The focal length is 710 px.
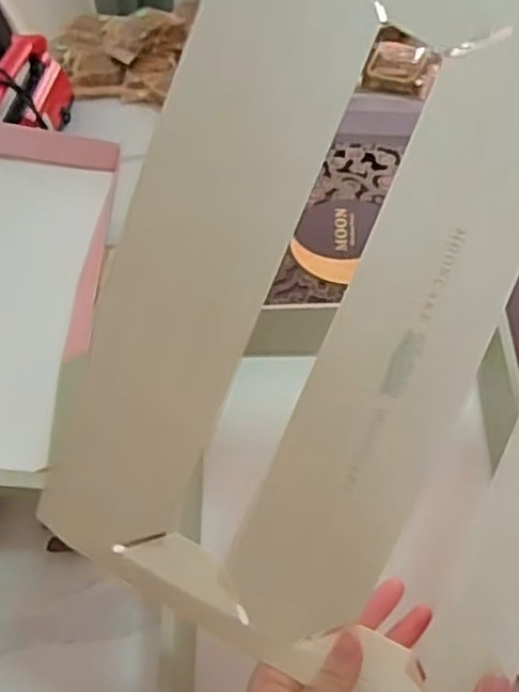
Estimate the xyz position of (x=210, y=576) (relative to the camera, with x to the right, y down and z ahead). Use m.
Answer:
(-0.028, 0.133, 0.397)

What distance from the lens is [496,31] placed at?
36.3 centimetres

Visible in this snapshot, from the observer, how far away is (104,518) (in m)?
0.41

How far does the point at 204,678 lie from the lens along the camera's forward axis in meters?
0.51

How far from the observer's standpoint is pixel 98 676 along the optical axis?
21.20 inches

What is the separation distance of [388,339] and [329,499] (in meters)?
0.09

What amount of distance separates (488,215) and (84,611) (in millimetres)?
437

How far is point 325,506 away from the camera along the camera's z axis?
0.38 meters

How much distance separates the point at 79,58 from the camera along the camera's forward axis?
1143 mm

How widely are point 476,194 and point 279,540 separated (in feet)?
0.69

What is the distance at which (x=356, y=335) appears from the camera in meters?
0.37

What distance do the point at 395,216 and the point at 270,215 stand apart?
0.207ft

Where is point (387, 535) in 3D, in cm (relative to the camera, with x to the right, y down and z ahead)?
(7.0, 10.4, 38.0)

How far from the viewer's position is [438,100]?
0.36 m

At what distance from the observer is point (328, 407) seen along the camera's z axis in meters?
0.37

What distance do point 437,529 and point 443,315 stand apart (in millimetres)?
134

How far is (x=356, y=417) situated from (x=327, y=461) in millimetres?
29

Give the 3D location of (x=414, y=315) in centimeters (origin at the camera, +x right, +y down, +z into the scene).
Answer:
(8.0, -1.5, 36.5)
